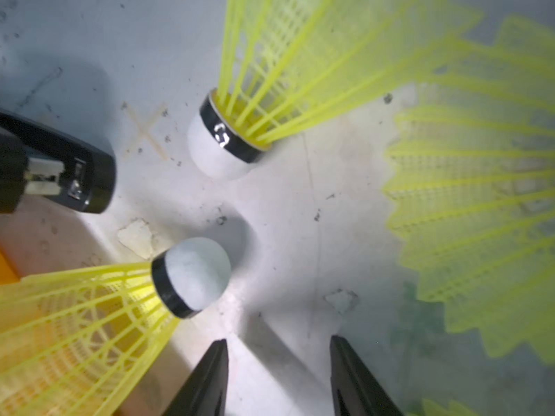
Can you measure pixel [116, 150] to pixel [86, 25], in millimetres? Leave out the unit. 59
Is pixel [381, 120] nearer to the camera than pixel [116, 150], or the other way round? pixel [381, 120]
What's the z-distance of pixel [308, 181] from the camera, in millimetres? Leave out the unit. 96
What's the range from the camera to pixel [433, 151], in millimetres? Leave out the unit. 86
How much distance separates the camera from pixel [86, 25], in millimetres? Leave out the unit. 115
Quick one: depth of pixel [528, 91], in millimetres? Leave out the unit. 80
